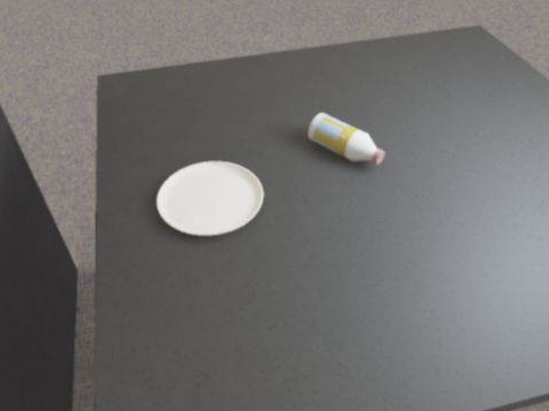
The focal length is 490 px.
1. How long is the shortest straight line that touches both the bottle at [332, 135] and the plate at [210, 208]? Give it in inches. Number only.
7
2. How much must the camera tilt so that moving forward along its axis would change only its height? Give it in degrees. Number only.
45
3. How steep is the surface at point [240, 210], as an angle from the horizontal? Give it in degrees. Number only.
0
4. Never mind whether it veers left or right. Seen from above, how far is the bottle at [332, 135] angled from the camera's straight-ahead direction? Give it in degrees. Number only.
48
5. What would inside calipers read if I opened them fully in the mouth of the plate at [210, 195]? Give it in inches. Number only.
8
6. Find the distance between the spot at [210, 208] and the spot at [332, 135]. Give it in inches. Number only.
12
